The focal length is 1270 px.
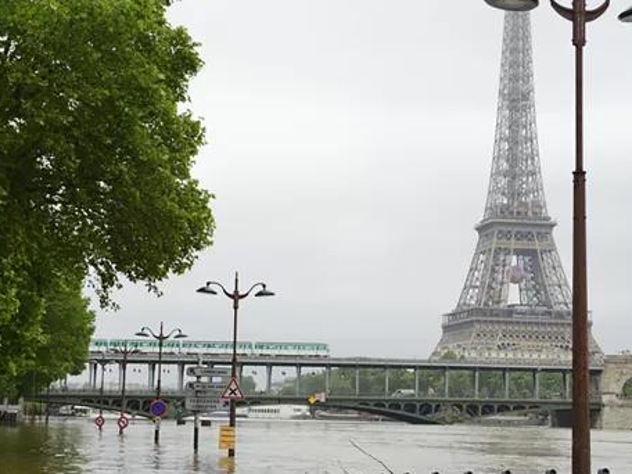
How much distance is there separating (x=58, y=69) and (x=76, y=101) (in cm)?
95

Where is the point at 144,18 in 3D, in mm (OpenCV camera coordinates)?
(-4675, -5960, 34651)

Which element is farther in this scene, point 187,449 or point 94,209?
point 187,449

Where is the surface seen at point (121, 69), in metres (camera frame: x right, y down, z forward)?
(-5.10, -4.37, 33.22)

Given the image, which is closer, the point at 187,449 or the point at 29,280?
the point at 29,280

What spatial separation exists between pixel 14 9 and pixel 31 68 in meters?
2.16

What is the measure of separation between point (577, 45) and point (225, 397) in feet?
83.6

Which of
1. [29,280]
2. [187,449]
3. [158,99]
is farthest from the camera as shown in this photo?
[187,449]

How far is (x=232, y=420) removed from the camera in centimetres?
5018

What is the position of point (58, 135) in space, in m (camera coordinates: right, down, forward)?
(-6.81, -2.70, 33.57)

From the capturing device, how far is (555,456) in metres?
72.9

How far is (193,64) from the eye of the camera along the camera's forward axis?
37.8 meters

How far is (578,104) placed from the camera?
64.6 ft

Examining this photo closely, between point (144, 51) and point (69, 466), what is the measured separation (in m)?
12.8

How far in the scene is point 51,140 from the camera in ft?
110

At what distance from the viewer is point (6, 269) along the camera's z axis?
4508 cm

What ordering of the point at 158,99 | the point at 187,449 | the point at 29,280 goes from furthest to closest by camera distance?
the point at 187,449
the point at 29,280
the point at 158,99

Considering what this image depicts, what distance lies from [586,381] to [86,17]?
18290 mm

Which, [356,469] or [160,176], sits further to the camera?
[356,469]

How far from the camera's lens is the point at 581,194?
60.7 feet

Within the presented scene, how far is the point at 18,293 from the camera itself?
56938 mm

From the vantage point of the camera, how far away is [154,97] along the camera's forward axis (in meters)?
34.1

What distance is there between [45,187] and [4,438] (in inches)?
1207
